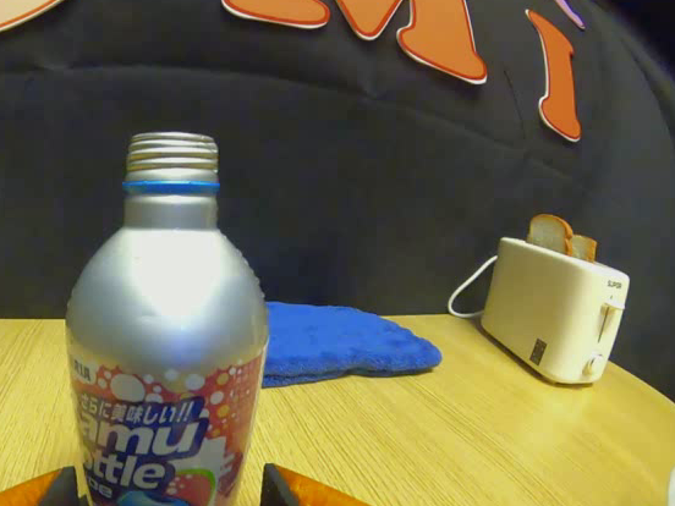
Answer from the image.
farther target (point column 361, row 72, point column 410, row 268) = point column 410, row 268
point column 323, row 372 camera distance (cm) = 30.1
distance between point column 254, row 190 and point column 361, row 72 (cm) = 19.6
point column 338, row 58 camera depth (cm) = 37.4
